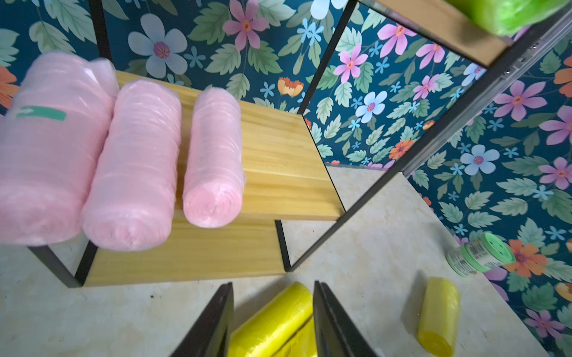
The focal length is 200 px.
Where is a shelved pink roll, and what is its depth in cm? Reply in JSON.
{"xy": [213, 191], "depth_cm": 13.7}
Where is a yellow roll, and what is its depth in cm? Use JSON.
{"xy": [441, 303], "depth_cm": 37.9}
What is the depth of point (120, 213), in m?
0.108
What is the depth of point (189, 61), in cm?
35.6
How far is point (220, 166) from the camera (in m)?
0.143
